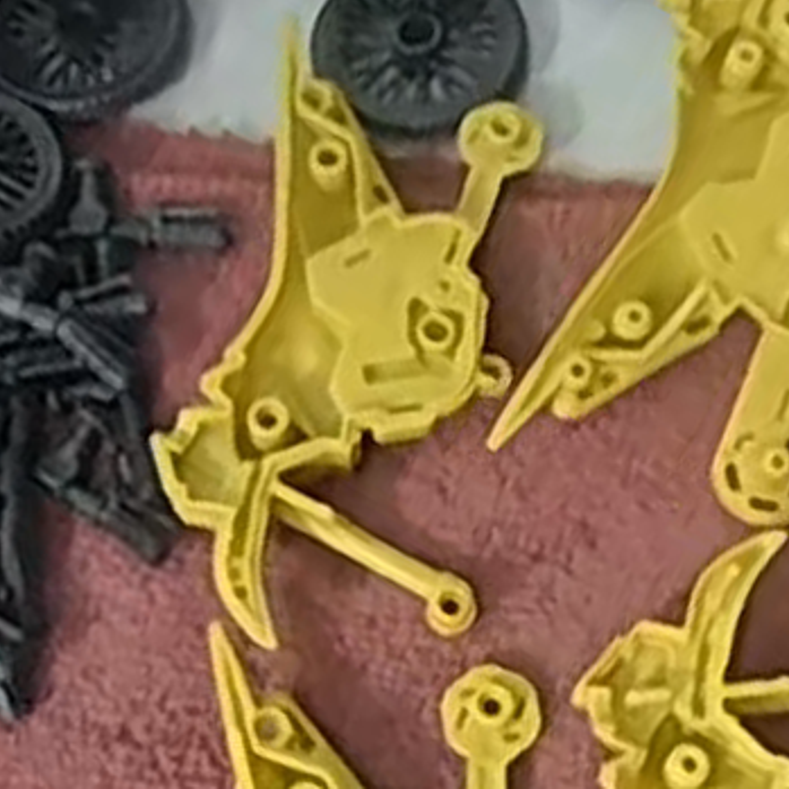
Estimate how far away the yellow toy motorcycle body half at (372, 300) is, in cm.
26.0
